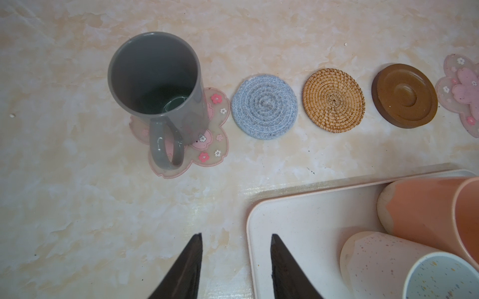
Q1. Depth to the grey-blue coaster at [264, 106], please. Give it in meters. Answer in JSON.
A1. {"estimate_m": 0.271}

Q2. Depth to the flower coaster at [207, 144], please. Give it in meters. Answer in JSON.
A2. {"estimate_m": 0.257}

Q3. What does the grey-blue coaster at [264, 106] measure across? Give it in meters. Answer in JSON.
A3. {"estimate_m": 0.105}

